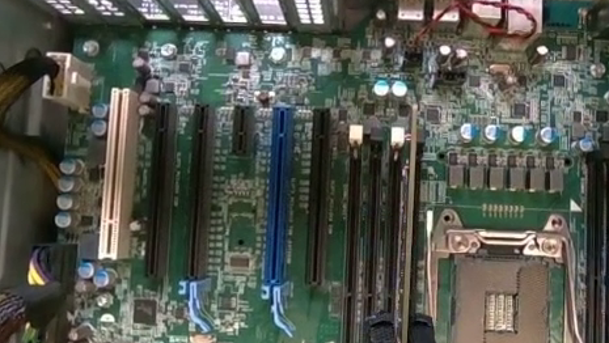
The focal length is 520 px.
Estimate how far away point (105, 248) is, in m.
0.251
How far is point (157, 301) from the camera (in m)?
0.264
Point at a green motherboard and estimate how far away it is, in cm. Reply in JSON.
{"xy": [508, 128], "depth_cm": 27.1}
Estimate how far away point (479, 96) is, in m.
0.272
